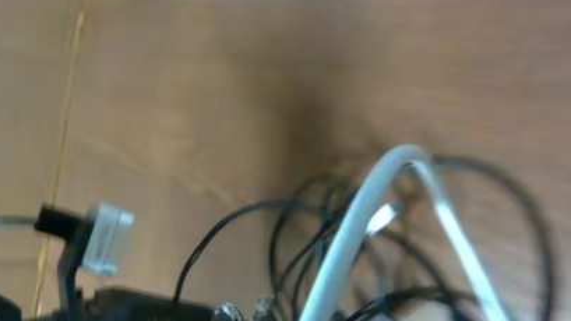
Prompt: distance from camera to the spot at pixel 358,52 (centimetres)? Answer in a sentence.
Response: Measured from the camera, the spot at pixel 358,52 is 37.6 cm away.

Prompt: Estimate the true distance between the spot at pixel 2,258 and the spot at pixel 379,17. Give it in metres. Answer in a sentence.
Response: Taking depth into account, the spot at pixel 2,258 and the spot at pixel 379,17 are 0.784 m apart.

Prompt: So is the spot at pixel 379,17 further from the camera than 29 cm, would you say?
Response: yep

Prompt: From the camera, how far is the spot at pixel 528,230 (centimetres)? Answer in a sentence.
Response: The spot at pixel 528,230 sits 27.9 cm from the camera.

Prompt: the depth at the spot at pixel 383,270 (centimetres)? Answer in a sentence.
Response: The spot at pixel 383,270 is at a depth of 33.9 cm.

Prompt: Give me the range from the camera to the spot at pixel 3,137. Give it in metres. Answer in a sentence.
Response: The depth of the spot at pixel 3,137 is 0.744 m.

